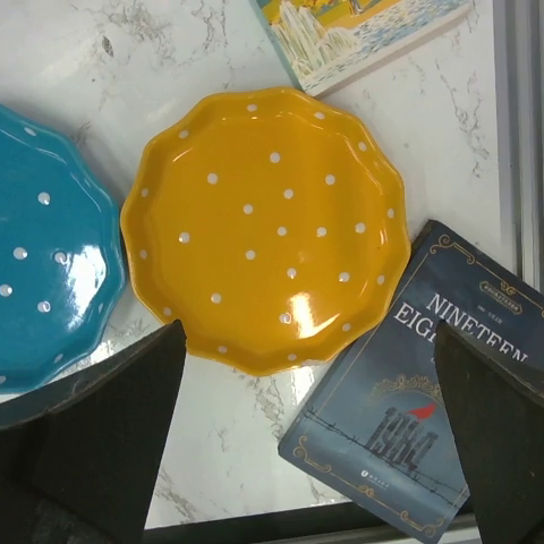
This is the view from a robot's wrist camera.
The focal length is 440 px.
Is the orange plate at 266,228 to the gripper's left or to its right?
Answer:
left
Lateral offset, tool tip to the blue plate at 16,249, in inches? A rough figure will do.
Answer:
8 to the left
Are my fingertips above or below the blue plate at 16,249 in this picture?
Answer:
below
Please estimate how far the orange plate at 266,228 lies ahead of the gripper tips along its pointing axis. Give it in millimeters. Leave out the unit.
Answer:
148
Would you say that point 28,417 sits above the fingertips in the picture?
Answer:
no
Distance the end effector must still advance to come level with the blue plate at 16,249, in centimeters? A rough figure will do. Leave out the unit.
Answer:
13
